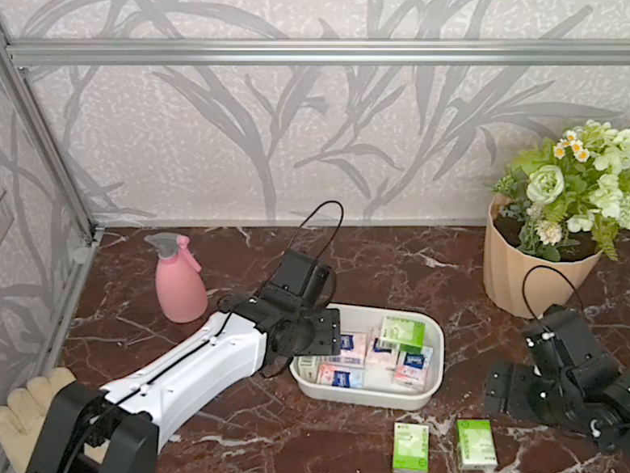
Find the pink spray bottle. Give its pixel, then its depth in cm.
(182, 295), 104.7 cm
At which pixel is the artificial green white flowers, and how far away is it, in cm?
(562, 187), 89.7 cm
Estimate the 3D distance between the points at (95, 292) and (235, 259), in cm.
26.8
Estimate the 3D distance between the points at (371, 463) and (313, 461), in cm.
8.8
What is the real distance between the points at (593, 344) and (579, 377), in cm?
3.9
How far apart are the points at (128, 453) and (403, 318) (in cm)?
61.5
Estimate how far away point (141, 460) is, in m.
0.46
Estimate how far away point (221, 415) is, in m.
0.96
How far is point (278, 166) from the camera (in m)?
1.16
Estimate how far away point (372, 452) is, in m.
0.92
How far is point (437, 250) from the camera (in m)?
1.19
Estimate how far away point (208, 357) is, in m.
0.57
